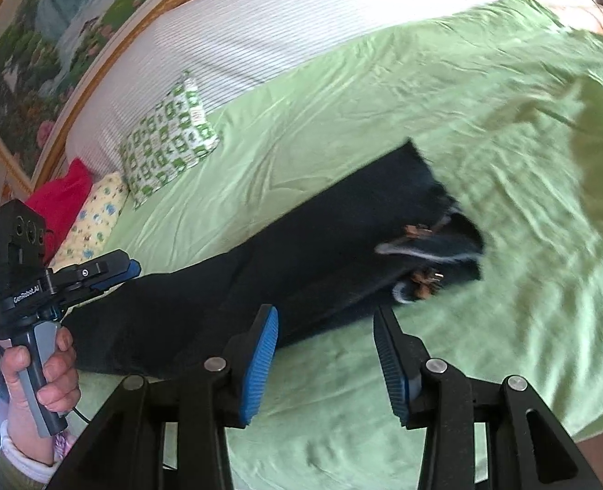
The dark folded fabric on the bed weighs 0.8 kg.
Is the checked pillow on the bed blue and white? No, the checked pillow is green and white.
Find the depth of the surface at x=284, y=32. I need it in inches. approx. 20.7in
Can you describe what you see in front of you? A dark piece of clothing or fabric lies folded on a green bedsheet, with a few pillows and a framed picture at the upper left, a hand holding a black device at the left edge, and my gripper's fingers at the bottom.
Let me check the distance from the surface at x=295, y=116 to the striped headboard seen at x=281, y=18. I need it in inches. approx. 11.6in
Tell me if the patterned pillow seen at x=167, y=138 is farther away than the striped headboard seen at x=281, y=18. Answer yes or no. yes
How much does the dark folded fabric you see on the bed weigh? The dark folded fabric weighs 0.8 kg.
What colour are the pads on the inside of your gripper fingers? Blue.
